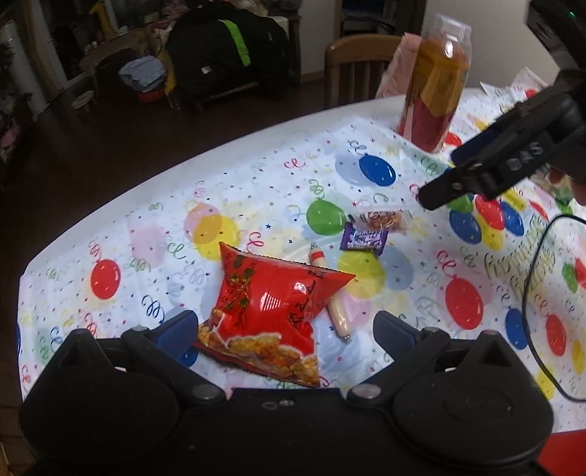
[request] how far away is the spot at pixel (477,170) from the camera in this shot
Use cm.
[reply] 12.6cm.
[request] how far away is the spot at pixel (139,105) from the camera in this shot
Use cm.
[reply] 178.1cm.
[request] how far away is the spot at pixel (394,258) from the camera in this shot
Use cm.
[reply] 23.9cm.
